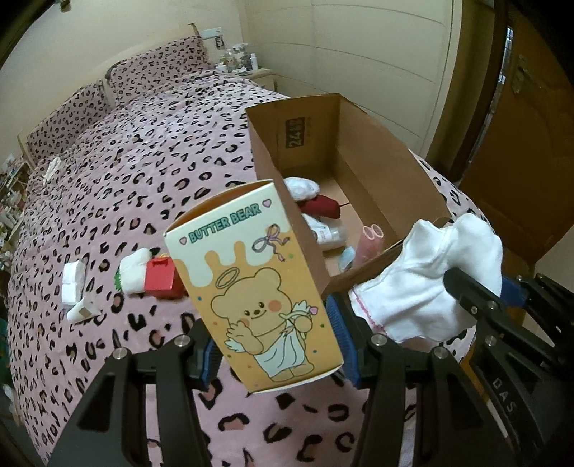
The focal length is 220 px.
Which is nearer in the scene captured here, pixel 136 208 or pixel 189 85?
pixel 136 208

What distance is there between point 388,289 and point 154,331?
315mm

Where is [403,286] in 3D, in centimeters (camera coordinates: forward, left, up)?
(13.6, -8.6, -3.3)

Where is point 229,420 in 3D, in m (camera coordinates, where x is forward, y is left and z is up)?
(0.209, 0.066, -0.234)

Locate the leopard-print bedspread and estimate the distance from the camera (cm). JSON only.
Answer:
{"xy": [108, 172], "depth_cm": 52.5}

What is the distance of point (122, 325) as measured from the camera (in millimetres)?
272

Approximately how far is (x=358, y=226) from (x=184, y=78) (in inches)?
56.33

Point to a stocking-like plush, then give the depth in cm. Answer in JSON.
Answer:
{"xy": [135, 273], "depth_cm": 29.1}

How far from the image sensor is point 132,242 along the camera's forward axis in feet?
1.18

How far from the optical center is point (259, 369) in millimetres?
79

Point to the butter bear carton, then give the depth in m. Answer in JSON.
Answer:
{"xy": [258, 284], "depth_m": 0.074}

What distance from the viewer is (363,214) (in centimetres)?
33.7

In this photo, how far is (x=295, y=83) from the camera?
1320 millimetres

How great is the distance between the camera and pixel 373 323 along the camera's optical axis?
140 millimetres

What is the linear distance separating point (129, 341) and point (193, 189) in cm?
30.8

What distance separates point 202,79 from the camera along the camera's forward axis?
103.0cm

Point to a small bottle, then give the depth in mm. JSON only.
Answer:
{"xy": [328, 232], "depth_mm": 304}

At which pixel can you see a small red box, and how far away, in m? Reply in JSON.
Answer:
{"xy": [163, 280], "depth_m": 0.278}

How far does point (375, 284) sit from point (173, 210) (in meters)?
0.37

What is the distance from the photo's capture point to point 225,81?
2.785 feet

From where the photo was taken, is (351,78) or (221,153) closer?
(221,153)
